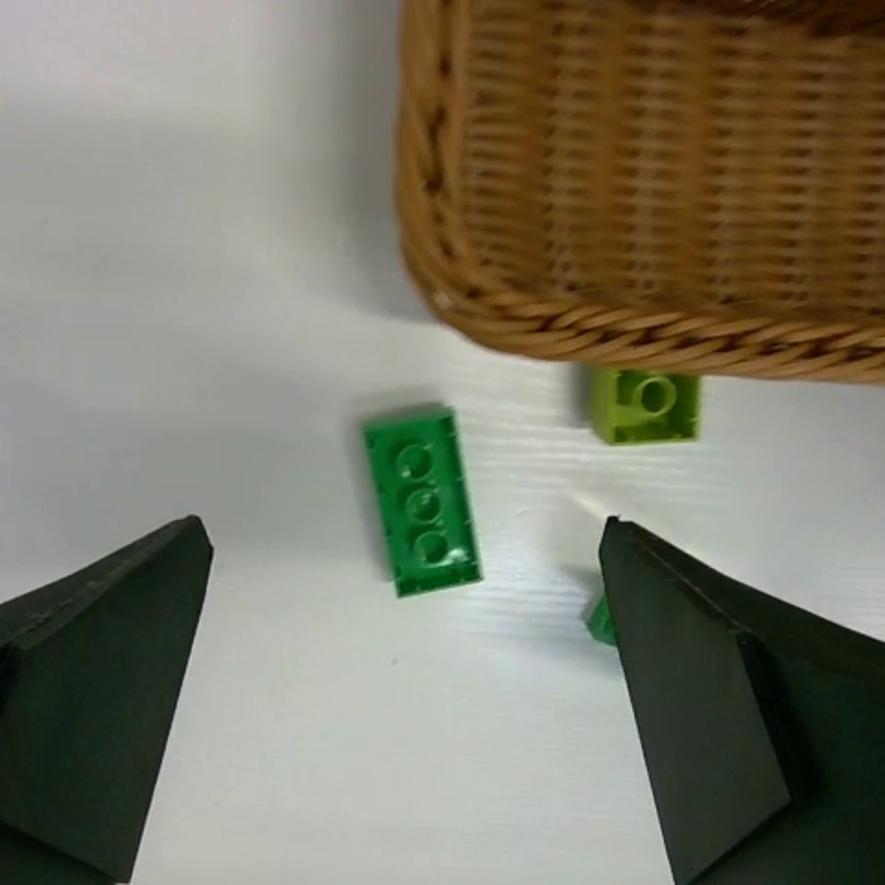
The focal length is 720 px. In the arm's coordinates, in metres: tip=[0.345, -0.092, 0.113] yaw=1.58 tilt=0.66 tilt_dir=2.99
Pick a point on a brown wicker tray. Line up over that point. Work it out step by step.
Brown wicker tray: pixel (675, 192)
Spot straight below the gripper: (376, 436)
Gap right in the picture ≈ 0.098 m
Gap up in the picture ≈ 0.079 m
Picture right, in the arm's axes = (cos(yaw), sin(yaw)) = (cos(1.58), sin(1.58)) = (-0.009, 1.000)
Picture up, in the arm's axes = (-sin(yaw), cos(yaw)) = (-1.000, -0.009)
Move = gap right * picture right + gap up * picture up = 0.098 * (-0.009, 1.000) + 0.079 * (-1.000, -0.009) = (-0.080, 0.097) m
Target = tip + move = (0.345, -0.092) + (-0.080, 0.097) = (0.265, 0.005) m
Distance to move = sqrt((-0.080)^2 + 0.097^2) = 0.126 m
Lined up to begin with (within 0.02 m)? 0.126 >= 0.02, so no
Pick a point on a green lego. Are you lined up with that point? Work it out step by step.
Green lego: pixel (413, 450)
Spot straight below the gripper: (376, 436)
Gap right in the picture ≈ 0.013 m
Gap up in the picture ≈ -0.005 m
Picture right, in the arm's axes = (cos(yaw), sin(yaw)) = (cos(1.58), sin(1.58)) = (-0.009, 1.000)
Picture up, in the arm's axes = (-sin(yaw), cos(yaw)) = (-1.000, -0.009)
Move = gap right * picture right + gap up * picture up = 0.013 * (-0.009, 1.000) + (-0.005) * (-1.000, -0.009) = (0.005, 0.013) m
Target = tip + move = (0.345, -0.092) + (0.005, 0.013) = (0.350, -0.079) m
Distance to move = sqrt(0.005^2 + 0.013^2) = 0.014 m
Lined up (within 0.02 m)? 0.014 < 0.02, so yes
